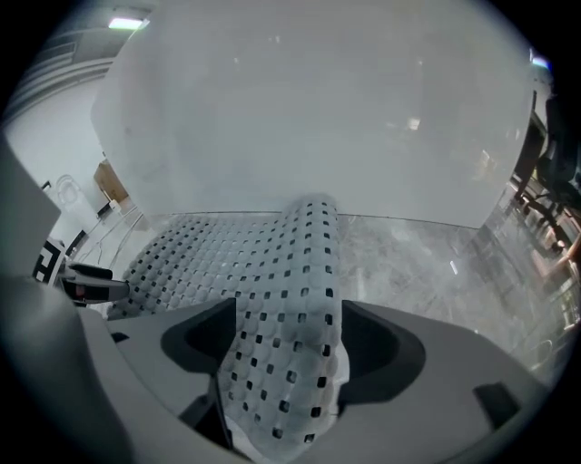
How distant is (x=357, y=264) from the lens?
203mm

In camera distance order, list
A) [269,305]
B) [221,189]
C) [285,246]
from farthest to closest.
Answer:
[221,189] → [285,246] → [269,305]

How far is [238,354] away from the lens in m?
0.128

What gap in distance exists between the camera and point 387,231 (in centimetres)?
24.0

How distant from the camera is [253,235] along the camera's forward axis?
0.282 meters

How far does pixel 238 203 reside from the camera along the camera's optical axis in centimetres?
33.6

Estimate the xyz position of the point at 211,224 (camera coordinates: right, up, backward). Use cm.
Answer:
(-20.5, 2.3, -33.1)

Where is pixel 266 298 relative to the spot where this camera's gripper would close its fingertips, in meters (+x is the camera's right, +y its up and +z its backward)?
(-0.023, -0.032, -0.059)

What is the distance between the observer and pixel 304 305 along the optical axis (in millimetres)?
130

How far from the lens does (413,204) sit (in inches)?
9.01

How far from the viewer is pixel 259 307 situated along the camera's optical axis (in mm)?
162

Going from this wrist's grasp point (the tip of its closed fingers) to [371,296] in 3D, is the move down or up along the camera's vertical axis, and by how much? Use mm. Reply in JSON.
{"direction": "down", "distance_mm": 36}

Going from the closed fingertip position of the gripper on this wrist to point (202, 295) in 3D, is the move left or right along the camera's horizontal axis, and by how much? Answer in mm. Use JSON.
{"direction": "left", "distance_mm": 139}

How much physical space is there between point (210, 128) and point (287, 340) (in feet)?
1.200

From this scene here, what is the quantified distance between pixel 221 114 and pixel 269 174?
0.498 feet

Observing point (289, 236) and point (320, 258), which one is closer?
point (320, 258)

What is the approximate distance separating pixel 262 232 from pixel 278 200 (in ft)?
0.272

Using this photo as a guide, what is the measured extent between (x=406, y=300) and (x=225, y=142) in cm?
41.3

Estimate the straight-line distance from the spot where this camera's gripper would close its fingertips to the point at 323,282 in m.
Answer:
0.054

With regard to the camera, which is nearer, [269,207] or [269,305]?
[269,305]

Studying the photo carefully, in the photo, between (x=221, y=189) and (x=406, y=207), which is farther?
(x=221, y=189)

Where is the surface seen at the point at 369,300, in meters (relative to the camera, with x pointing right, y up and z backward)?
(0.108, -0.093, -0.161)

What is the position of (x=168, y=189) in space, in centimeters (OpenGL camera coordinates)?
(-39.2, 14.0, -34.6)

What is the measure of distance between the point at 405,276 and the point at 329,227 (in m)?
0.147

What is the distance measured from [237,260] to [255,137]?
0.231 metres

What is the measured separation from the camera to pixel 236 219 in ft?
1.090

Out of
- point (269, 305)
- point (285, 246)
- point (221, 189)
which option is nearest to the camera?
point (269, 305)
